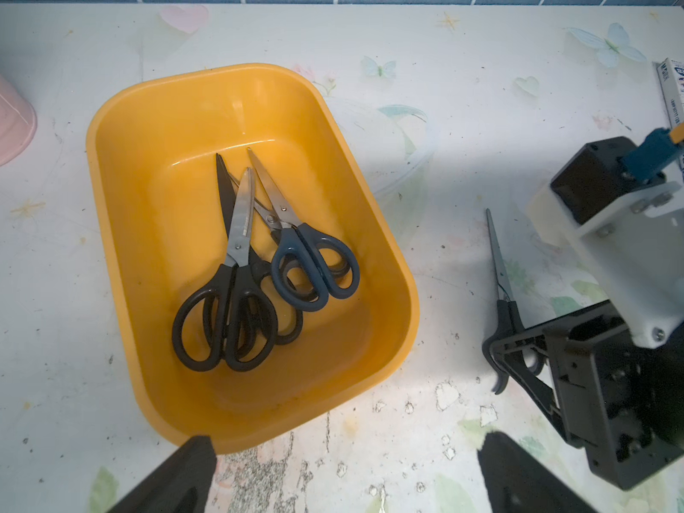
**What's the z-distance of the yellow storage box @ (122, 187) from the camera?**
20.5 cm

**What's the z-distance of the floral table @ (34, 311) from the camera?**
21.0 cm

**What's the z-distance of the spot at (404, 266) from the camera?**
18.4 cm

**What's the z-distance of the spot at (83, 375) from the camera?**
19.8 cm

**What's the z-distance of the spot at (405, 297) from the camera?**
18.2 cm

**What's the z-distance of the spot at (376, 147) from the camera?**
30.1 cm

